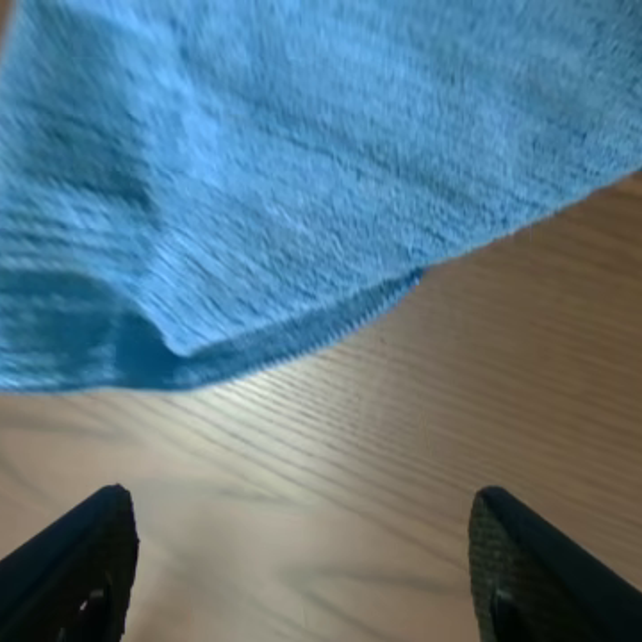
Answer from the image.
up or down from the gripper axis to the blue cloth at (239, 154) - Up.
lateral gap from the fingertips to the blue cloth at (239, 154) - Left 2.0 cm.
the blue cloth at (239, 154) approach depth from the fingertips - 13.5 cm.
